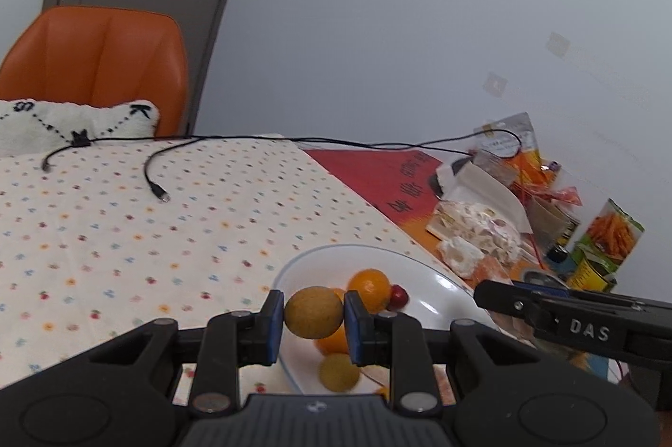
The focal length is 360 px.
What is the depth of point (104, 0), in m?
1.079
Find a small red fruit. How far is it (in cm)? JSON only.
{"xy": [399, 297], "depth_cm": 29.4}
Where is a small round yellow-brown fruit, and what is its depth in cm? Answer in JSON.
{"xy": [314, 308], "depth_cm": 14.6}
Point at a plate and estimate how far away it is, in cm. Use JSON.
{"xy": [438, 300], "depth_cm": 31.2}
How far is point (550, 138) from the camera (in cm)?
69.3
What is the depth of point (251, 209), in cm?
38.9
